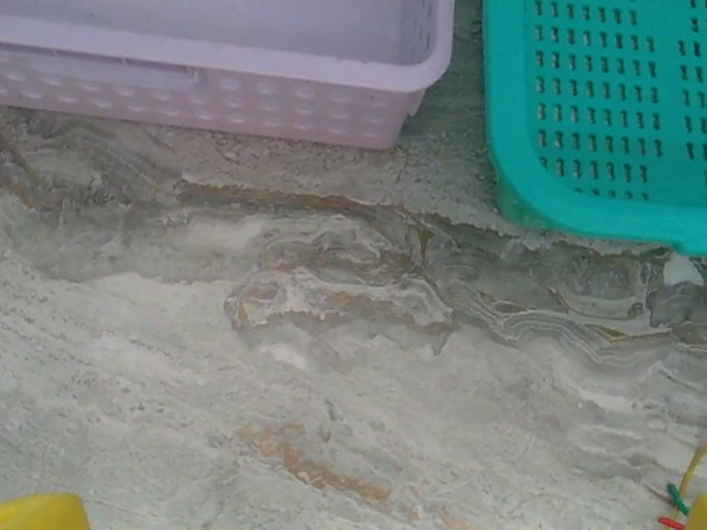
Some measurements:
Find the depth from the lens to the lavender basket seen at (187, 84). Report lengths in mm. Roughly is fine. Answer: roughly 230 mm
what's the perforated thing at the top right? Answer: It's a teal plastic basket with rows of small slots.
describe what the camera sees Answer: Two plastic baskets, one pale lavender and one teal, sit on a grey marbled surface, with yellow gripper parts at the bottom corners.
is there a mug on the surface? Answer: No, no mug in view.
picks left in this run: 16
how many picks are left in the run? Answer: There are 16 picks left.
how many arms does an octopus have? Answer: Eight arms.
